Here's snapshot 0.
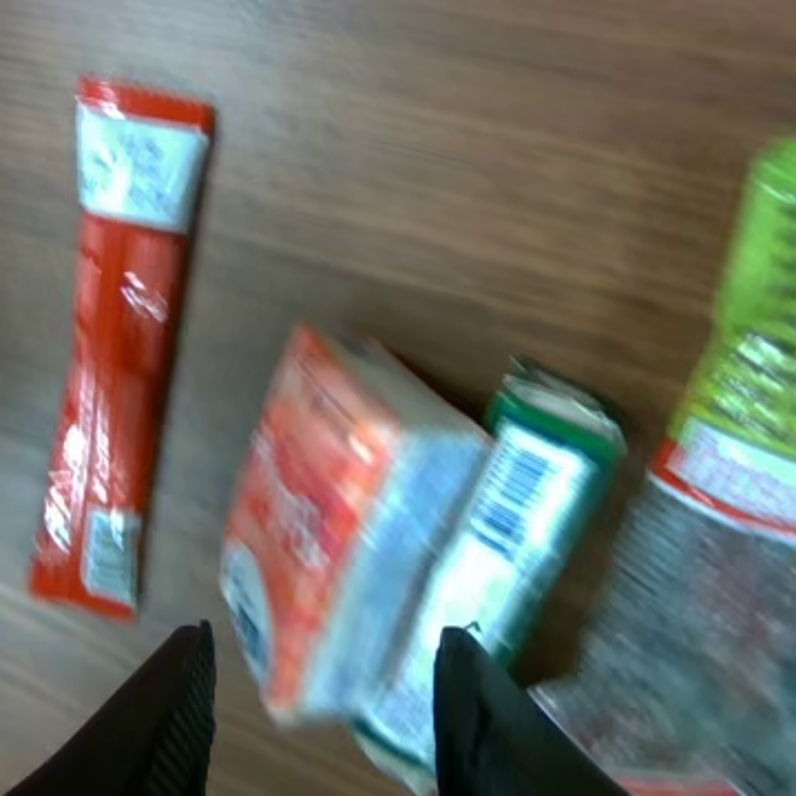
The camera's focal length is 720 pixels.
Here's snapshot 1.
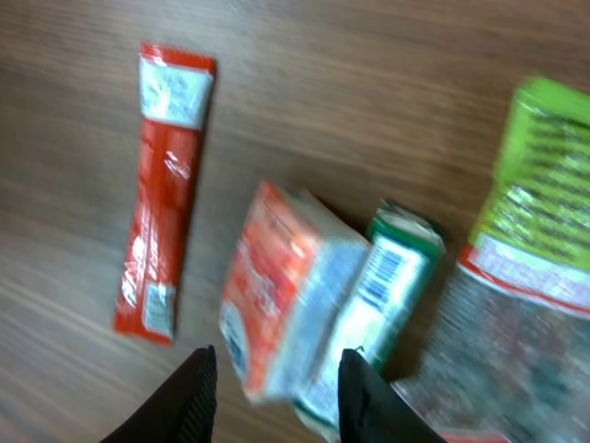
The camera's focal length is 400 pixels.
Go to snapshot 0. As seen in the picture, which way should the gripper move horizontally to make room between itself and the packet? Right.
